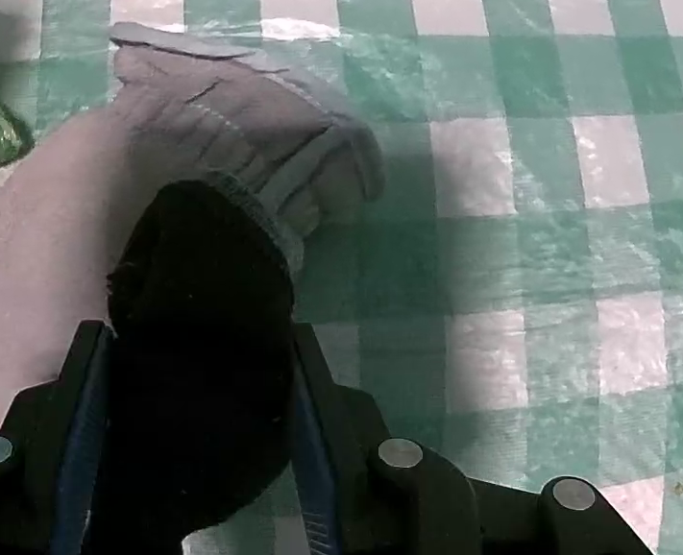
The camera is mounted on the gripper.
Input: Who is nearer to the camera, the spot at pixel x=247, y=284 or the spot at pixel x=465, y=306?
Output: Closer: the spot at pixel x=247, y=284
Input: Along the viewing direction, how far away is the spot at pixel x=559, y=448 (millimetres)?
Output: About 199 mm.
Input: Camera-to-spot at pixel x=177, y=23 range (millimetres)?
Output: Maybe 203 mm.
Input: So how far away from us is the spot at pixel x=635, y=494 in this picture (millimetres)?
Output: I'd say 196 mm.
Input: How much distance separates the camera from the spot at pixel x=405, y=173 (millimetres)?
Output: Looks like 209 mm.
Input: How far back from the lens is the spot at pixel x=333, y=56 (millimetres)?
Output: Around 208 mm.
